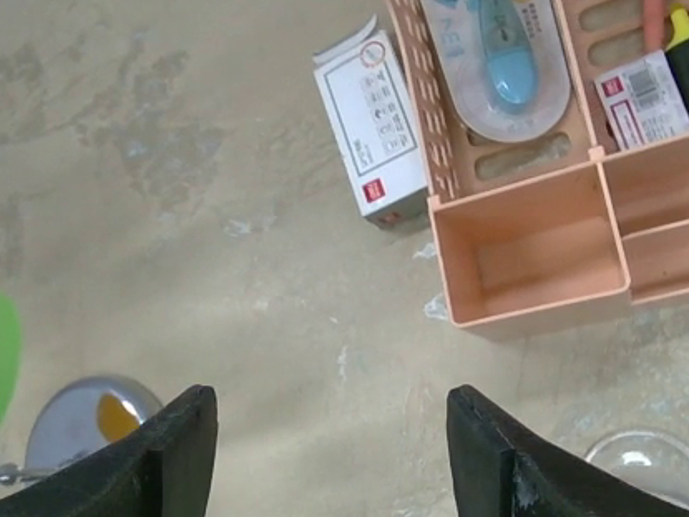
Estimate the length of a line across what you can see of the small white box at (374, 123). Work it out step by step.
Real size ≈ 12.7 cm
Edges: (346, 38), (406, 218)
Apparent size = √((406 - 346)² + (218 - 38)²) = 190 px
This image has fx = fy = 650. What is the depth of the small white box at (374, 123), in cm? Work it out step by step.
Distance = focal length × real size / apparent size = 650 × 12.7 / 190 = 43.4 cm
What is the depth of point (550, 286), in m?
0.39
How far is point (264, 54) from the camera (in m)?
0.50
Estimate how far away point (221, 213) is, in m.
0.50
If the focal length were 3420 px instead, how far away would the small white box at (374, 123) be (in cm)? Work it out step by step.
Distance = focal length × real size / apparent size = 3420 × 12.7 / 190 = 228.6 cm
